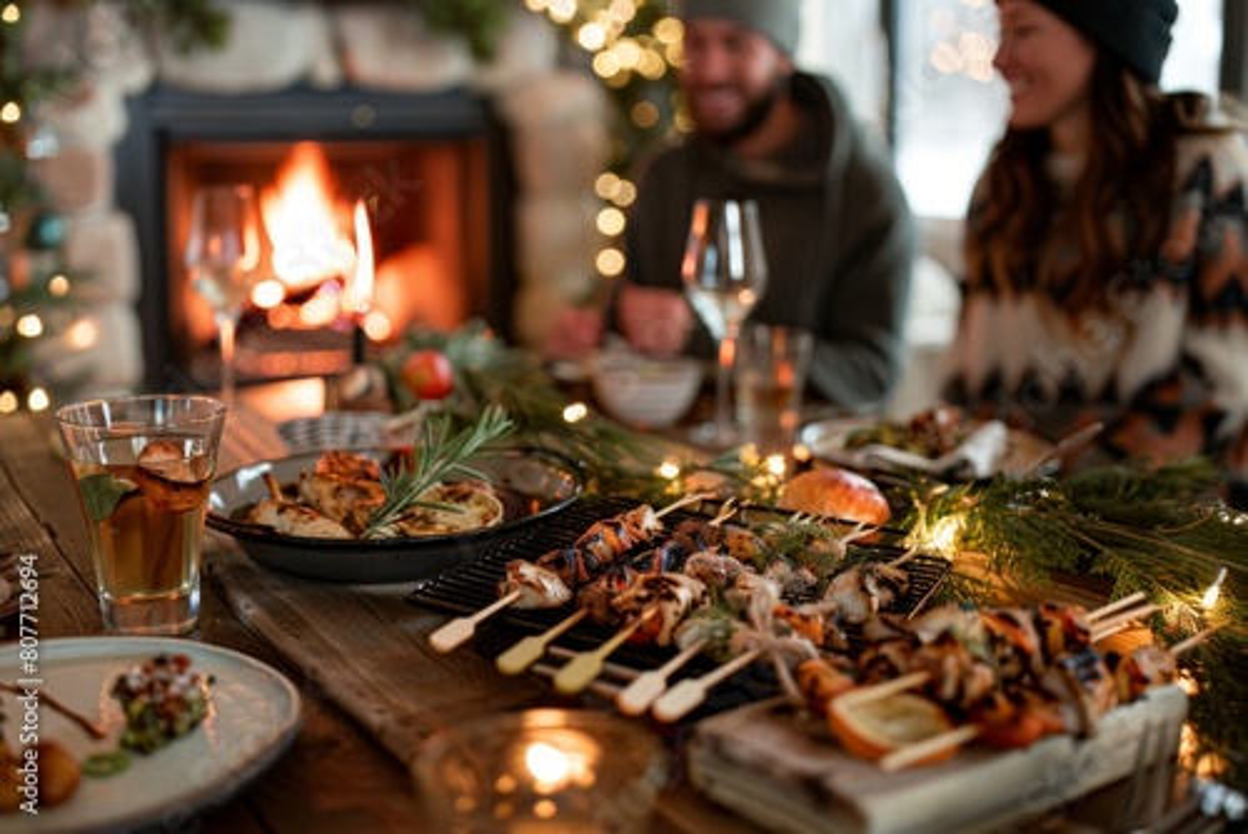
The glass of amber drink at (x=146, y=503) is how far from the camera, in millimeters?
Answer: ~1280mm
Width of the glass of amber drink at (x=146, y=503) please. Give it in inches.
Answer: ~2.8in
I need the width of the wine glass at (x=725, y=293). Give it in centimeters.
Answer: ~6.7cm
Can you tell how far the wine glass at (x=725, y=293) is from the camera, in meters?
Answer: ~1.881m
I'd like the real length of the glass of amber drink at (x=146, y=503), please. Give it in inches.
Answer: ~5.3in
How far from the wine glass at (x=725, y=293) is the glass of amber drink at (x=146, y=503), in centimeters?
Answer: ~71.5cm
